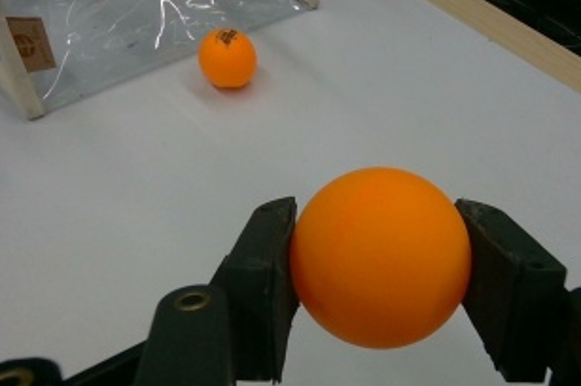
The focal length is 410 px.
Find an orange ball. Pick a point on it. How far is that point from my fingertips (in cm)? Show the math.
Where the fingertips would meet: at (374, 231), depth ~ 11.2 cm
Orange ball: at (226, 52), depth ~ 27.2 cm
Ahead = object depth - fingertip depth = 27.2 - 11.2 = 16.0 cm
Right of the fingertips ~ -8.6 cm
Down from the fingertips ~ -11.0 cm
Straight-line distance = sqrt(ahead**2 + right**2 + down**2) = sqrt(16.0**2 + (-8.6)**2 + (-11.0)**2) = 21.2 cm
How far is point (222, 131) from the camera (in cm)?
27.8
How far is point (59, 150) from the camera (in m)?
0.25
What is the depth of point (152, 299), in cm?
21.0
